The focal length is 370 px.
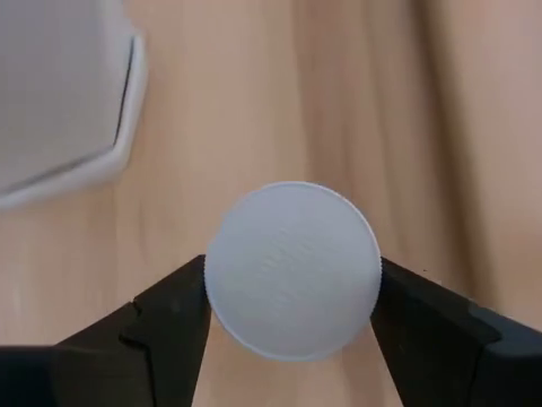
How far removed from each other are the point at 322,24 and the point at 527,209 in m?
0.160

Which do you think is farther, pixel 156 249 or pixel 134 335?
pixel 156 249

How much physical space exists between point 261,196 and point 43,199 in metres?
0.157

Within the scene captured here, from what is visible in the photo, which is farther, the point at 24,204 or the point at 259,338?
the point at 24,204

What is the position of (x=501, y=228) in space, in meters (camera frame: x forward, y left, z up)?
(0.177, -0.110, -0.012)

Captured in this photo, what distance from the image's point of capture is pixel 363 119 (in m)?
0.228

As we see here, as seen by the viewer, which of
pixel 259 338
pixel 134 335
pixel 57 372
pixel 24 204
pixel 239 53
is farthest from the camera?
pixel 239 53

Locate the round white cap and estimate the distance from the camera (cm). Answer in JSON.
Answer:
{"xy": [293, 271], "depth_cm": 9.5}

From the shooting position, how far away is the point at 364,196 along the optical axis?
0.716 ft

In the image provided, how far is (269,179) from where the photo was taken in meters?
0.214

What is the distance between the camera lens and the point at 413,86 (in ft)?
0.772

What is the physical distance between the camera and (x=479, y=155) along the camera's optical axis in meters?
0.183

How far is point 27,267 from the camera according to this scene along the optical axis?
190mm

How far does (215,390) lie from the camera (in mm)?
189

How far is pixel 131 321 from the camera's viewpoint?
0.065 metres

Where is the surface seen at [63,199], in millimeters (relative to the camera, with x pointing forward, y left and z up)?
(199, 115, 2)

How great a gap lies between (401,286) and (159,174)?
0.520 feet
